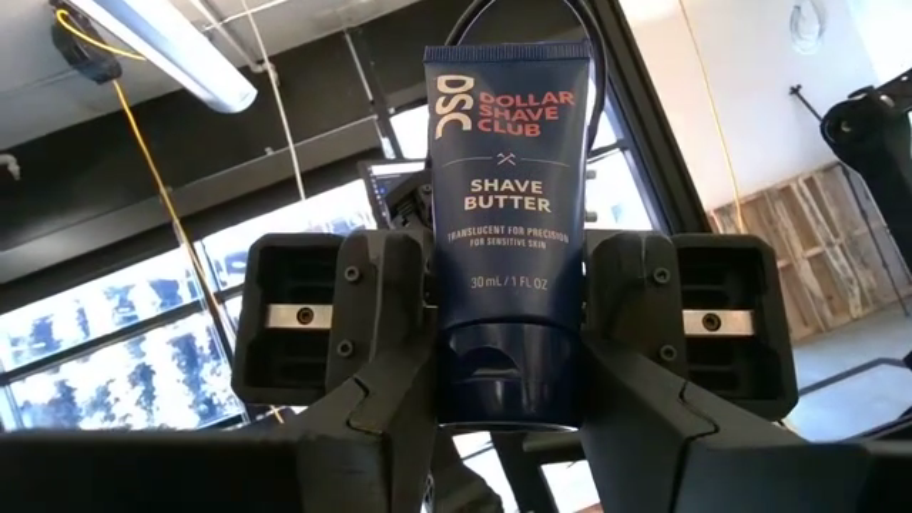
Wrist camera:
Would you mind estimating how wide the dark shave-butter tube is?
I'd put it at 3.1 cm.

Report the longest visible dimension of the dark shave-butter tube.
Maybe 7.7 cm.

i need the depth for the dark shave-butter tube
Roughly 9.2 cm.

